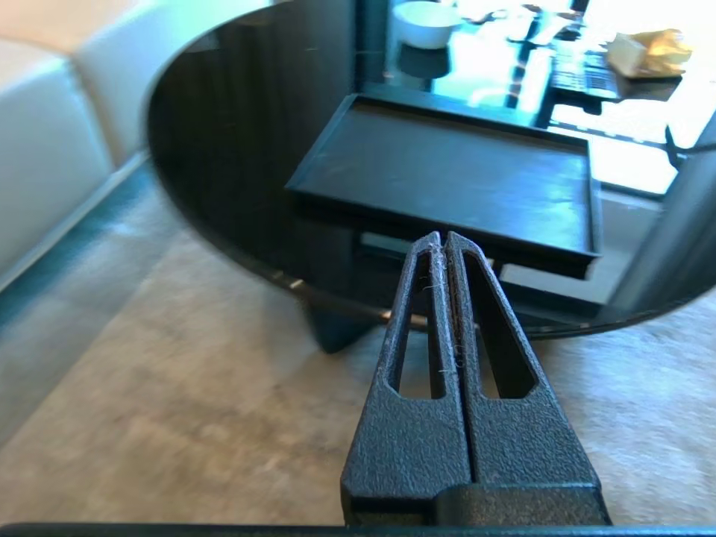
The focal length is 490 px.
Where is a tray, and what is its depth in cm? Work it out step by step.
Position in the image: (412, 170)
Opposite edges: (308, 152), (599, 212)
Size in the image = sqrt((599 - 308)^2 + (212 - 152)^2) = 297 px
Physical size: about 37.5 cm
Distance from the camera = focal length * physical size / size in the image = 490 * 37.5 / 297 = 61.9 cm
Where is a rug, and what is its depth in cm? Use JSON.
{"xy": [190, 429], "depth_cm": 82.3}
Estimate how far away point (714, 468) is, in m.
0.844
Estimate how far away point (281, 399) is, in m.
0.873
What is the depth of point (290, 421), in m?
0.846
